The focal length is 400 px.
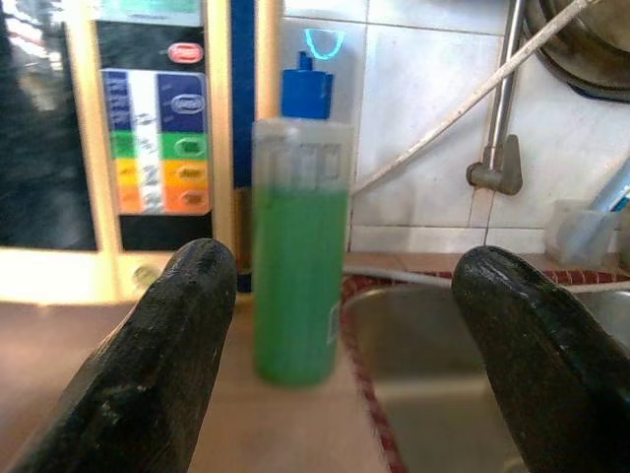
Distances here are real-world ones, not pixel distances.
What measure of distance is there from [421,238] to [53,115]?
430mm

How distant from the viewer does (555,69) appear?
18.82 inches

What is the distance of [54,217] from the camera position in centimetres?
29.7

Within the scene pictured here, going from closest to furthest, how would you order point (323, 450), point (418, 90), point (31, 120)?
1. point (323, 450)
2. point (31, 120)
3. point (418, 90)

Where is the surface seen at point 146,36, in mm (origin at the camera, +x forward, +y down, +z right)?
(261, -129, -114)

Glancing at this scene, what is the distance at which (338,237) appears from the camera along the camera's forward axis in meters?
0.252

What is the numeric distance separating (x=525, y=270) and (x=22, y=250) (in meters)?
0.353

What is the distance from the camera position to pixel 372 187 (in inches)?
20.08

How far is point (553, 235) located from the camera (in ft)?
1.741

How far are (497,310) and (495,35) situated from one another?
49.8cm

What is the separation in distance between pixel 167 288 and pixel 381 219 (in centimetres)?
46.5

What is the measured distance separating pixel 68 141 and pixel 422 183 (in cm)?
39.3

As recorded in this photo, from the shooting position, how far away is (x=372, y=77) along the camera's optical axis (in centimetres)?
47.0

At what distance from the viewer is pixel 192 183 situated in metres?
0.296

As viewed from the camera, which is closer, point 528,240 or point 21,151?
point 21,151

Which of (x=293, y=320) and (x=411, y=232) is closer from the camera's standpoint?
(x=293, y=320)

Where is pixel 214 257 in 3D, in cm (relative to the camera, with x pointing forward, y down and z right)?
(9.1, 0.6, -2.4)

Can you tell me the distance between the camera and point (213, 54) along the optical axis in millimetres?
270

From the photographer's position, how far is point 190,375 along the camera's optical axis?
7.1 centimetres

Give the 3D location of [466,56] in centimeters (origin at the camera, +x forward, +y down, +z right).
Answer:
(47.7, -21.2, 17.7)

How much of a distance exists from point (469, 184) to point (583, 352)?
49.8cm

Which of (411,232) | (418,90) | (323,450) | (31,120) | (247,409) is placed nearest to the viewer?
(323,450)

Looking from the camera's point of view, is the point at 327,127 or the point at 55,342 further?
the point at 55,342
